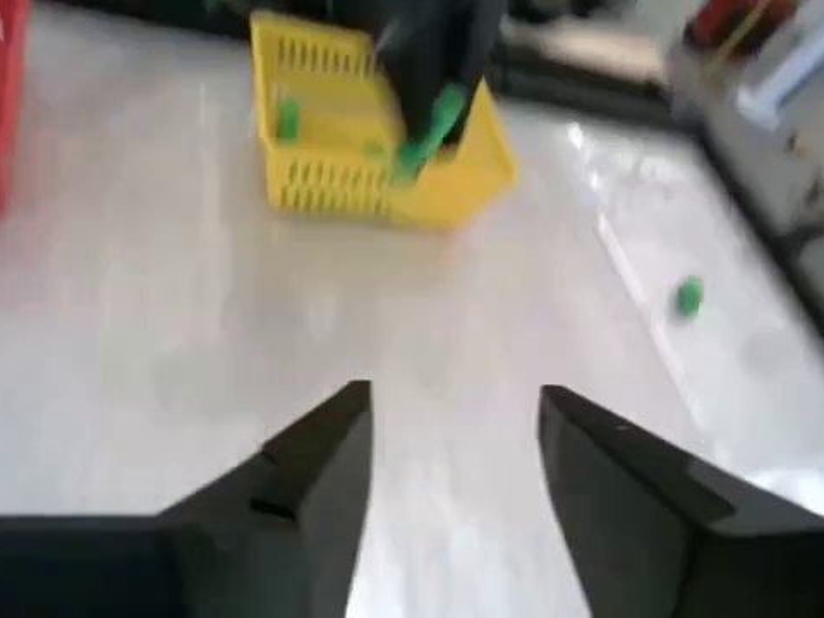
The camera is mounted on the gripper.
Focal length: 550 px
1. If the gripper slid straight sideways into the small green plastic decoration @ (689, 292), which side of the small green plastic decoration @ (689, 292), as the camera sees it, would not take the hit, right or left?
Right
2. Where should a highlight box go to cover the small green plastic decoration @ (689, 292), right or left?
Right
